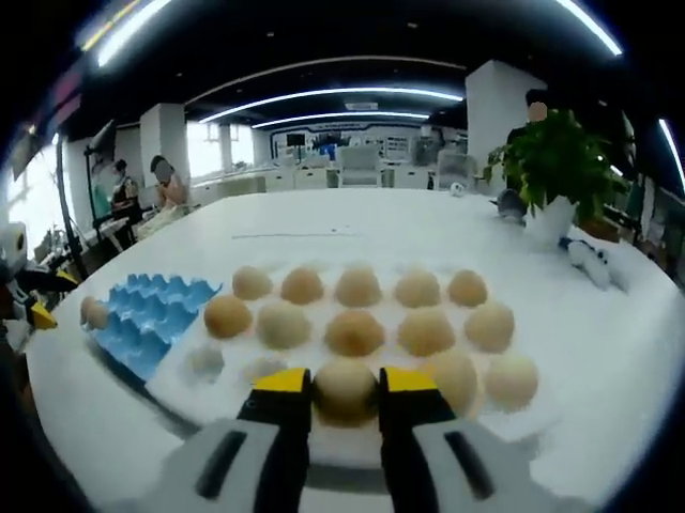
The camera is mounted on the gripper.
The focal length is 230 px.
Question: Guess how far the white tray @ 487,421 is from the lens. Report lengths in centimeters. Digits only.
Answer: 8

Question: Work out how far the white counter @ 353,229 is from the camera's viewpoint. Report lengths in centimeters. Digits only.
Answer: 46

Question: Is point 438,180 more in the foreground than point 223,207? Yes or no?
Answer: no

